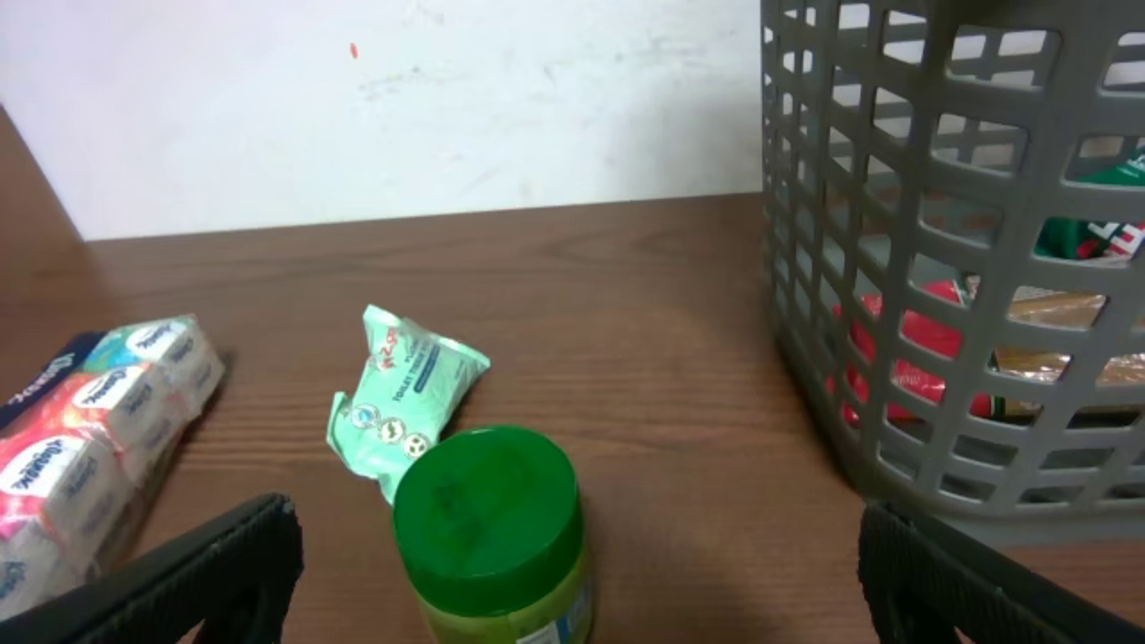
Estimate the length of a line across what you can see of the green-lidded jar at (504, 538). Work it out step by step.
Real size ~ 6.2 cm
Edges: (400, 548), (583, 531)
Size in pixels = sqrt((583 - 400)**2 + (548 - 531)**2) = 184 px
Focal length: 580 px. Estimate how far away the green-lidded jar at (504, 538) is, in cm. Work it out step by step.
Distance = focal length * real size / size in pixels = 580 * 6.2 / 184 = 19.5 cm
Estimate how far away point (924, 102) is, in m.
0.17
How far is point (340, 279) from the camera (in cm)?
51.9
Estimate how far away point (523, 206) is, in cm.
62.0
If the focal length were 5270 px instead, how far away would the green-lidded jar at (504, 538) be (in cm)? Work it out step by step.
Distance = focal length * real size / size in pixels = 5270 * 6.2 / 184 = 177.6 cm
